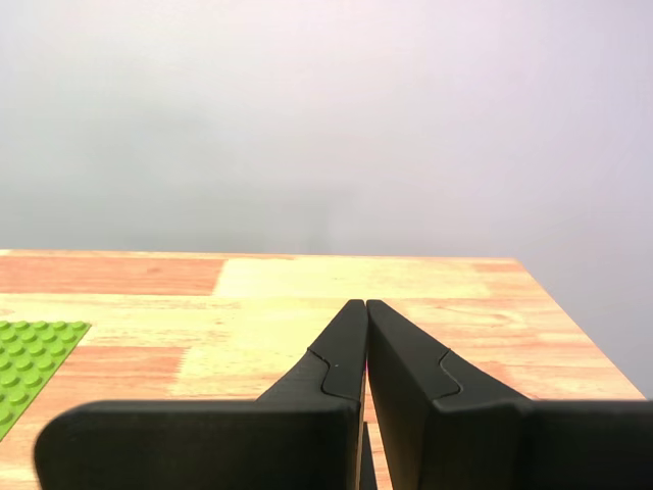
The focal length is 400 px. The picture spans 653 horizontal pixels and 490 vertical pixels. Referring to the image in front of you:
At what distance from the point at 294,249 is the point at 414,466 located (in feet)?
3.356

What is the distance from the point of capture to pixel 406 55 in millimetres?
871

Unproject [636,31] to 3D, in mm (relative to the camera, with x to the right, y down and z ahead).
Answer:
(648, -458, 856)

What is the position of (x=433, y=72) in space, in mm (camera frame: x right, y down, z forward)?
(221, -381, 887)

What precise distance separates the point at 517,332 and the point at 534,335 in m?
0.015

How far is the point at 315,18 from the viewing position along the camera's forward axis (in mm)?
837

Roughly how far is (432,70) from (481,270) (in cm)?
57.5

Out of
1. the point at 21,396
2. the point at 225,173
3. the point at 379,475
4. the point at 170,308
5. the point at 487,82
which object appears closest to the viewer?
the point at 379,475

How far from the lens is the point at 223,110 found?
915mm

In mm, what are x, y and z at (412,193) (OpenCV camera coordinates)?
(200, -129, 1015)

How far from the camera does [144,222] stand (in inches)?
40.64

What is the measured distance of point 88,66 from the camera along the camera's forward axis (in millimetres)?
864

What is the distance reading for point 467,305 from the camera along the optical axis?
0.420 meters

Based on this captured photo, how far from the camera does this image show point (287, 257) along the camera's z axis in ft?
1.622

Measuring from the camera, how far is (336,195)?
3.329ft

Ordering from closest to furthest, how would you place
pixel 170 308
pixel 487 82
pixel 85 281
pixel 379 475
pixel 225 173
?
pixel 379 475, pixel 170 308, pixel 85 281, pixel 487 82, pixel 225 173

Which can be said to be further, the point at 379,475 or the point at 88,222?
the point at 88,222

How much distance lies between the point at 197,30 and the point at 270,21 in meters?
0.156

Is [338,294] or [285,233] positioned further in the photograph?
[285,233]

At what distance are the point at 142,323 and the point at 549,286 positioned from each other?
1104 mm

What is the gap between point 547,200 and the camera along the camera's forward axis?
102.3 centimetres

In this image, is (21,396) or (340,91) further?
(340,91)

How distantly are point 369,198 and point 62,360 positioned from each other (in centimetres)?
79.2
